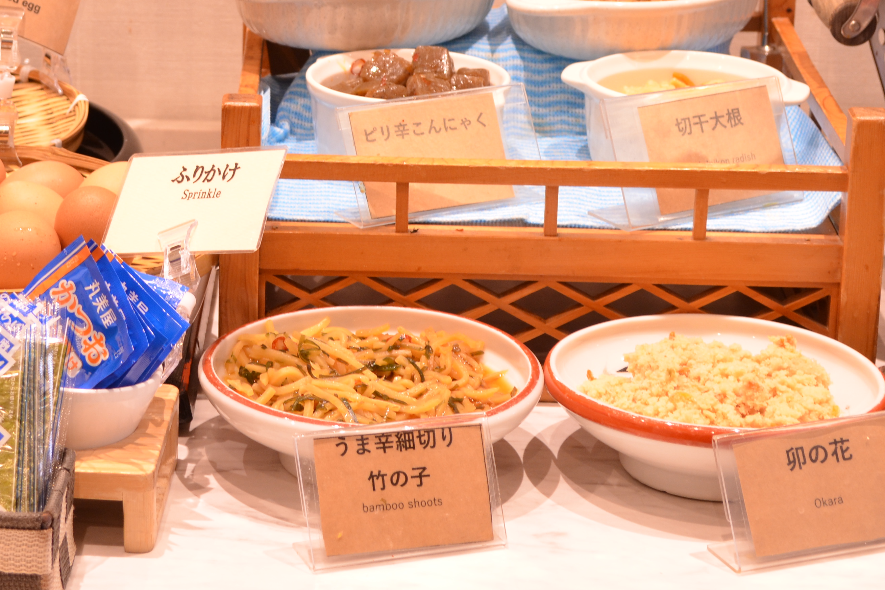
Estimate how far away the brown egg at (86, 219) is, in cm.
146.0
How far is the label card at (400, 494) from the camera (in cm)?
125.8
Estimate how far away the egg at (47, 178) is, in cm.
149.5
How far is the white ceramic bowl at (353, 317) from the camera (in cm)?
134.9
